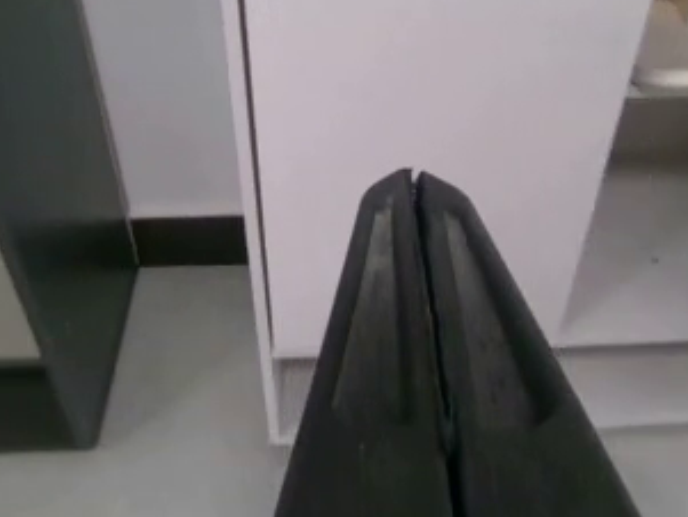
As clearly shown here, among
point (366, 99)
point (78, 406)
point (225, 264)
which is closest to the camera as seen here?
point (366, 99)

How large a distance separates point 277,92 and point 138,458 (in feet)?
1.20

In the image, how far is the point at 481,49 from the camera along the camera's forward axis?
0.40 meters

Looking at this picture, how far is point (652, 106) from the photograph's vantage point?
2.299 ft

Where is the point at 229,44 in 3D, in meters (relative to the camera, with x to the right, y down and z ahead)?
(-0.061, -0.115, 0.397)

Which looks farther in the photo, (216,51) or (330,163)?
(216,51)

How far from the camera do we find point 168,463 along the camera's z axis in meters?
0.63

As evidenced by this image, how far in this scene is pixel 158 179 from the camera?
0.74 m

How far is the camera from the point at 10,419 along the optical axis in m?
0.61

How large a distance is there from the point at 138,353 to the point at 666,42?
0.53 meters

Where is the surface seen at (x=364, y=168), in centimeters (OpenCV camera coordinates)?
(1.3, -5.5, 45.4)

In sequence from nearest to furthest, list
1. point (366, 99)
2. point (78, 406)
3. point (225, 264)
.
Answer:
point (366, 99) < point (78, 406) < point (225, 264)

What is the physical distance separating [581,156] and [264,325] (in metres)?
0.25

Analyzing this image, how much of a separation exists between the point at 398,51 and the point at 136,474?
418 mm

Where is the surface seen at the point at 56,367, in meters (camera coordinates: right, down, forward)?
(-0.214, 0.080, 0.562)

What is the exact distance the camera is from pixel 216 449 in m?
0.64

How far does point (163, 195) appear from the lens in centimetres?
75.2

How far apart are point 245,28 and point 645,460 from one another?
1.633 ft

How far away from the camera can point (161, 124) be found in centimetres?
70.1

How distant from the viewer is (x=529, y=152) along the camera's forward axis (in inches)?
17.69

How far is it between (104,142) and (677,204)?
53.0 centimetres

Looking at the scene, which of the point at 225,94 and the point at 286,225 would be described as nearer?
the point at 286,225

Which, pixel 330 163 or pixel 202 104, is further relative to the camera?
pixel 202 104
